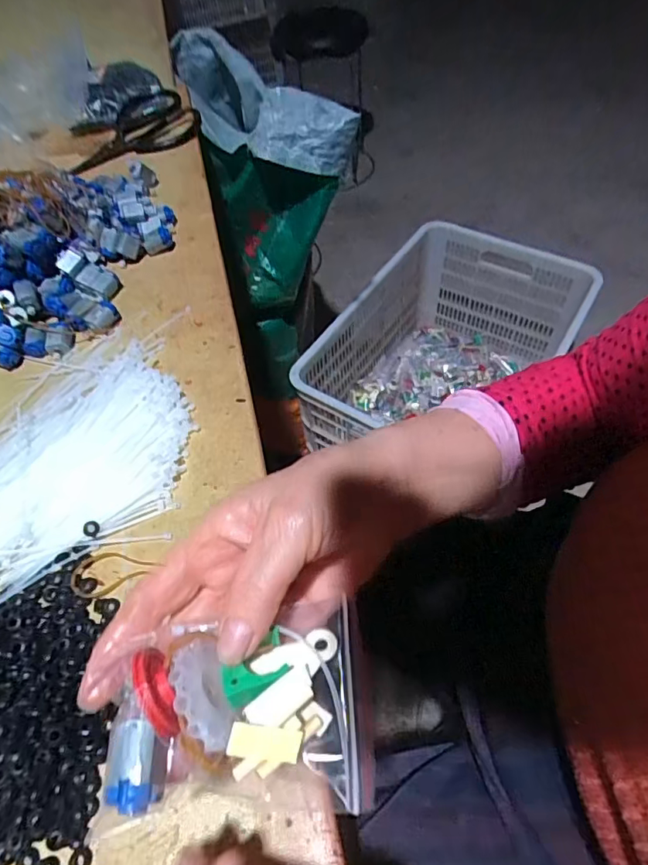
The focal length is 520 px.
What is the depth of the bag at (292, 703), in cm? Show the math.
Opposite edges: (152, 659), (364, 659)
Physical span ~ 8.4 cm
Apparent span = 364 - 152 = 212 px
Distance from the camera = focal length * physical span / apparent span = 520 * 8.4 / 212 = 20.6 cm
